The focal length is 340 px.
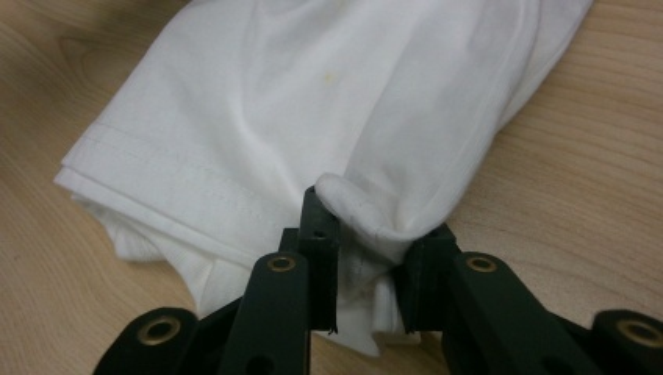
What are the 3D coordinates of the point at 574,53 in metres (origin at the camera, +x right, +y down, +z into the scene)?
(0.088, -0.048, 0.121)

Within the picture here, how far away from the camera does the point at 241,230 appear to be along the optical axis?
0.343 feet

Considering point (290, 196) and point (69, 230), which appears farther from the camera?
point (69, 230)

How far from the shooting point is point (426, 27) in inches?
4.90

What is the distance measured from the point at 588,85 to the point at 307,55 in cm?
10.7

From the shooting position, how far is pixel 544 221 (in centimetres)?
10.7

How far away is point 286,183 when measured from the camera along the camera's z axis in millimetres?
111

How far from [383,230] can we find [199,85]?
117 millimetres

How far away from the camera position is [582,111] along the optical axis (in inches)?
4.67

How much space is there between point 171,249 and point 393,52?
0.104 meters

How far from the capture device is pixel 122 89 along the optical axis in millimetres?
162

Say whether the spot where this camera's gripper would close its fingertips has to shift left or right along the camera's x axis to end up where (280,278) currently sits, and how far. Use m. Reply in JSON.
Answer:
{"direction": "left", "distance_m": 0.018}

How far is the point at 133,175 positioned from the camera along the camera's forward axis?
127 millimetres

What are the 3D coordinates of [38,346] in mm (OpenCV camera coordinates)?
(-109, 59, 125)

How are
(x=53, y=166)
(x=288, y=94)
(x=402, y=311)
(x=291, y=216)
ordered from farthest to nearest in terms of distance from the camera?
1. (x=53, y=166)
2. (x=288, y=94)
3. (x=291, y=216)
4. (x=402, y=311)

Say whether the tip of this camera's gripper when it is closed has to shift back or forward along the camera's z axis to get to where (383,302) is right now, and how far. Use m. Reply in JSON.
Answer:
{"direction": "back", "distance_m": 0.029}

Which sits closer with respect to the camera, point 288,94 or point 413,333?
point 413,333

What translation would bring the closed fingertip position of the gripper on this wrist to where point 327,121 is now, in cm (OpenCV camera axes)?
(-1.0, -3.0, 0.9)

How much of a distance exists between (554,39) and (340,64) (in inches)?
2.93

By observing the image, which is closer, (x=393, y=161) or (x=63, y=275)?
(x=393, y=161)

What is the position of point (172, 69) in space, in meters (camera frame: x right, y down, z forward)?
(-0.076, -0.056, 0.162)

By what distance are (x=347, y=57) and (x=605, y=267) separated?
0.112 m

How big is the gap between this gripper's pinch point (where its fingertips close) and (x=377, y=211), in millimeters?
29

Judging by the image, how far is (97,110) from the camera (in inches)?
6.76

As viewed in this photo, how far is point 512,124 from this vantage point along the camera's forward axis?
118 millimetres

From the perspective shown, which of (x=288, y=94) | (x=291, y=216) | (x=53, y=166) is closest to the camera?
(x=291, y=216)

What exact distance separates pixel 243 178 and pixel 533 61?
0.338 feet
